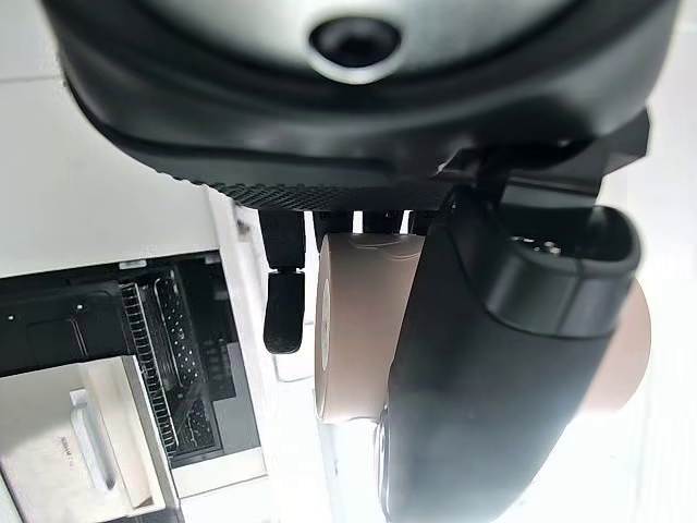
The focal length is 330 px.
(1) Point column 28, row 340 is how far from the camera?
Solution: Relative to the camera, point column 28, row 340 sits at a depth of 77.9 cm.
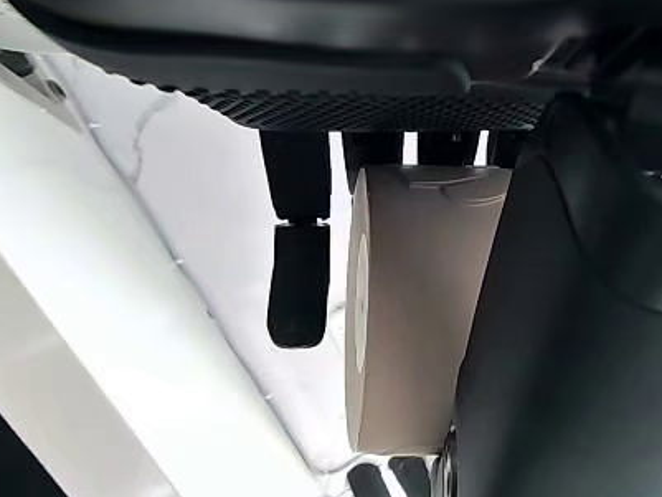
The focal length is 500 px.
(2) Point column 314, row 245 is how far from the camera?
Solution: Relative to the camera, point column 314, row 245 sits at a depth of 15.2 cm.
